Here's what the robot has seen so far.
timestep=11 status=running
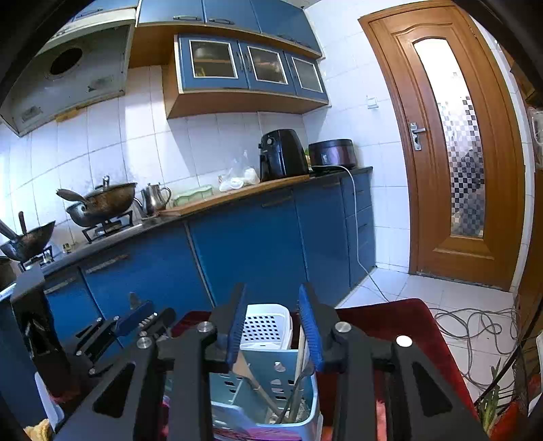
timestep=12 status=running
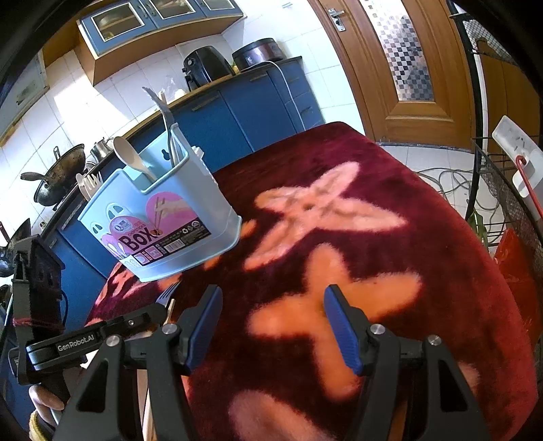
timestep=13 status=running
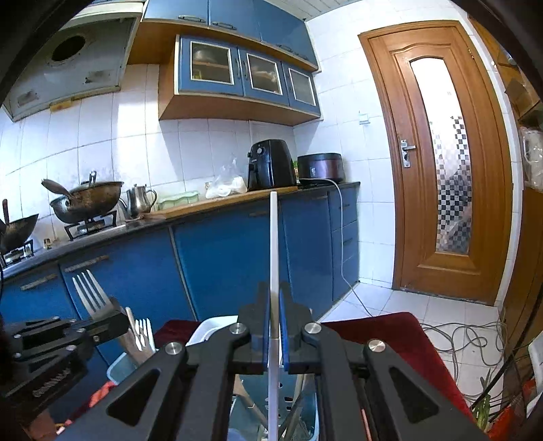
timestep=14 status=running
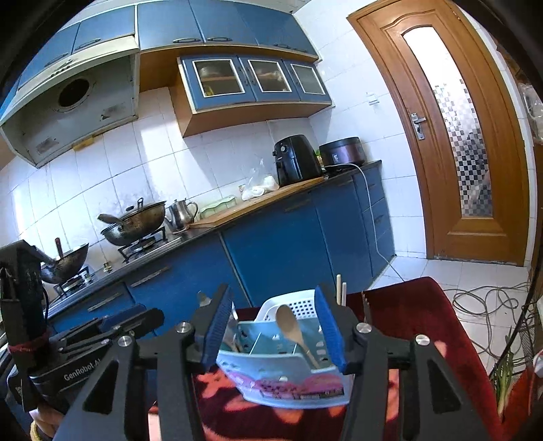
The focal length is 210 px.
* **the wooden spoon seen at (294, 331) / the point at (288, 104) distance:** 1331 millimeters
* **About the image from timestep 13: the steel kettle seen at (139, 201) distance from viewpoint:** 810 millimeters
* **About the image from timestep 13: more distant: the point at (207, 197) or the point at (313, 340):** the point at (207, 197)
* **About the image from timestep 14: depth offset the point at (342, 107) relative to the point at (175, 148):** 258 millimeters
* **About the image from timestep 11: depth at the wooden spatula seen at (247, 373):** 162 millimeters
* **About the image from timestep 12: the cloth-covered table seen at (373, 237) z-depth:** 141 millimeters
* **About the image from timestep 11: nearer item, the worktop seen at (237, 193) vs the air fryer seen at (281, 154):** the worktop
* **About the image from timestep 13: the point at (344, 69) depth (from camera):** 1104 millimeters
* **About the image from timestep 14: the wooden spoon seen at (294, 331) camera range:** 239 millimeters
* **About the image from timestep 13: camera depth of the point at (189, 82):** 705 millimeters
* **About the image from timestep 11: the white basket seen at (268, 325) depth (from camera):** 329 millimeters
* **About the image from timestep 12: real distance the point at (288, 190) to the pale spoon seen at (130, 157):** 196 millimeters
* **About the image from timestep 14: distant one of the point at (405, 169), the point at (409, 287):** the point at (405, 169)
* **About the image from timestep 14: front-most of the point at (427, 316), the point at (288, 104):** the point at (427, 316)
